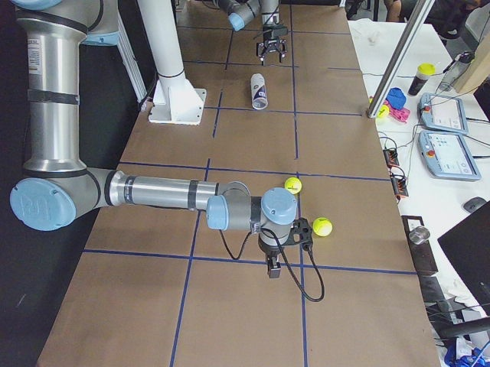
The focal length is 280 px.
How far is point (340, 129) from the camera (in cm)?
139.8
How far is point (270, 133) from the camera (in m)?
1.38
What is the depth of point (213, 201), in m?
0.61
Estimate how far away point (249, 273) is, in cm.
98.7
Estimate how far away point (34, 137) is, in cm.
56.7
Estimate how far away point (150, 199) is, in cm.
72.8
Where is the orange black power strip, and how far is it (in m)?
(390, 155), 1.383 m
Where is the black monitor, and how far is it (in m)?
(465, 248), 0.896 m
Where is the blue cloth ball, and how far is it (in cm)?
(396, 97), 166.2 cm
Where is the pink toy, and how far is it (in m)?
(402, 115), 1.568 m
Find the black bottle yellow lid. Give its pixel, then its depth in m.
(425, 70), 1.559 m
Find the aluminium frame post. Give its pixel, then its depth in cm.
(397, 62), 117.9 cm
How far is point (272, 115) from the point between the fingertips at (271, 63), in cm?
24.5
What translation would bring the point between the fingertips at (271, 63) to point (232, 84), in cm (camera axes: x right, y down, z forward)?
-19.8, 2.3, 22.8
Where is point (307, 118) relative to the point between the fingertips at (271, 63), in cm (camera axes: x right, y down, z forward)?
19.1, 24.9, 7.8
